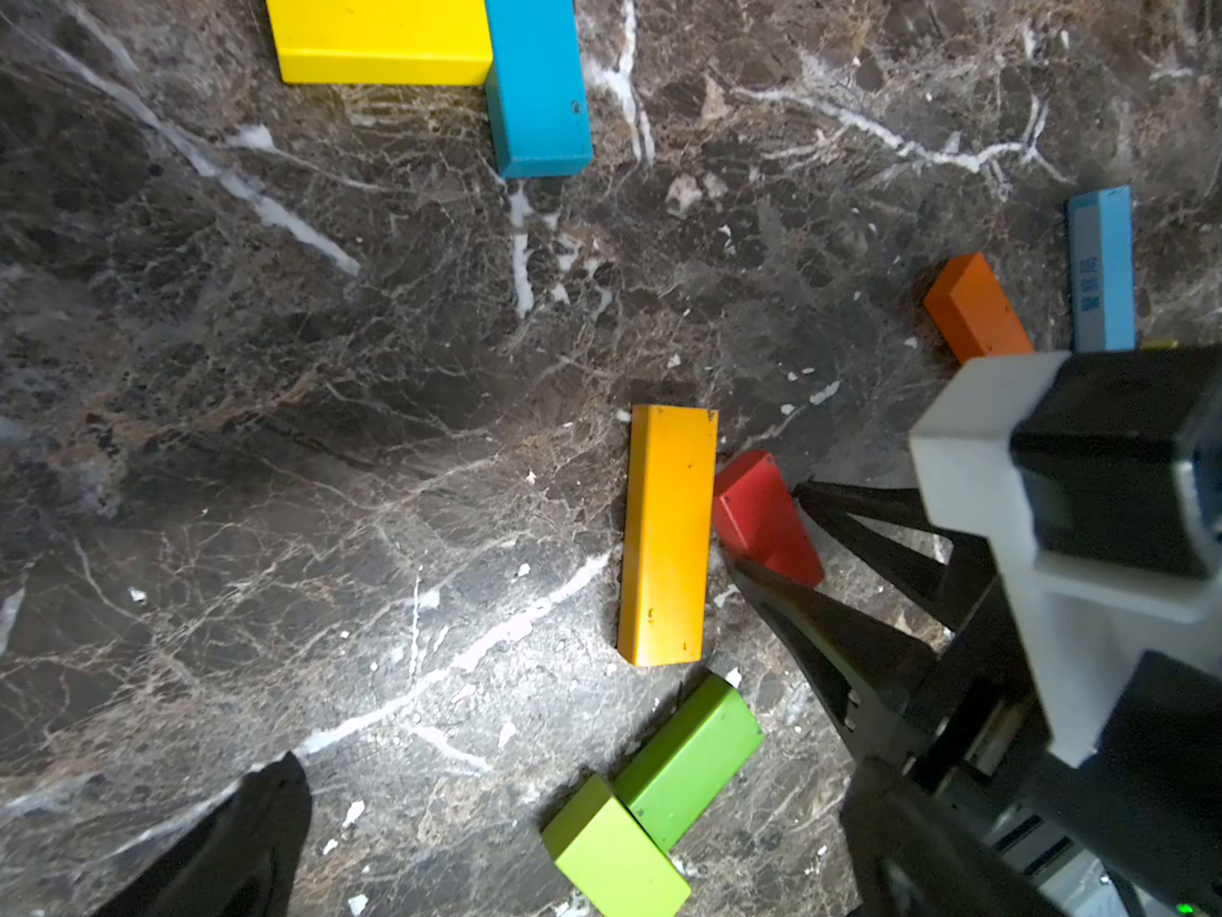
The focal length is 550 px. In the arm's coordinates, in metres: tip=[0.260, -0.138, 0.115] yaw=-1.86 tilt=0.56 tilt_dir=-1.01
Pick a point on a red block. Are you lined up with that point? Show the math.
Red block: at (752, 506)
Spot straight below the gripper: (453, 613)
Error right in the image ≈ 0.115 m
Error up in the image ≈ 0.031 m
Image right, in the arm's axes = (cos(yaw), sin(yaw)) = (cos(-1.86), sin(-1.86)) = (-0.285, -0.958)
Image up, in the arm's axes = (-sin(yaw), cos(yaw)) = (0.958, -0.285)
Move = error right × image right + error up × image up = 0.115 × (-0.285, -0.958) + 0.031 × (0.958, -0.285) = (-0.003, -0.119) m
Target = tip + move = (0.260, -0.138) + (-0.003, -0.119) = (0.257, -0.257) m
Distance to move = √((-0.003)² + (-0.119)²) = 0.119 m
Lined up (within 0.02 m)? 0.119 ≥ 0.02, so no
